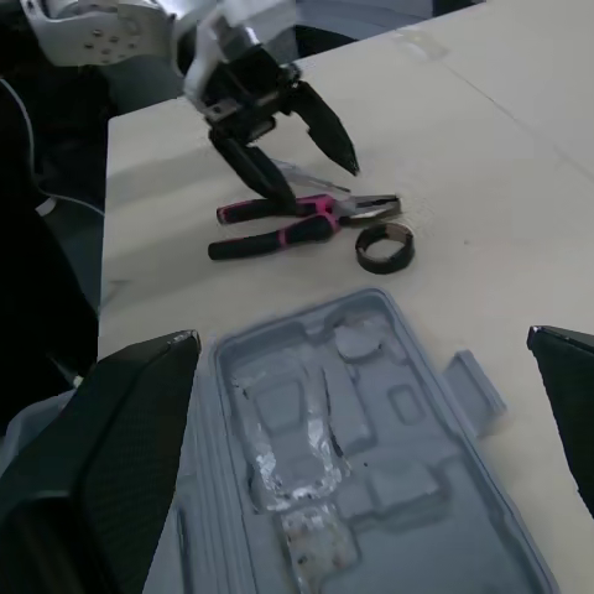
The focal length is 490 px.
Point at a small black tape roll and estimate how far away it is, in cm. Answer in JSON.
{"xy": [394, 232], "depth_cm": 36.3}
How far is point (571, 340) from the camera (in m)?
0.085
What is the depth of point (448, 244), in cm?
35.3
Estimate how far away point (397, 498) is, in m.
0.227
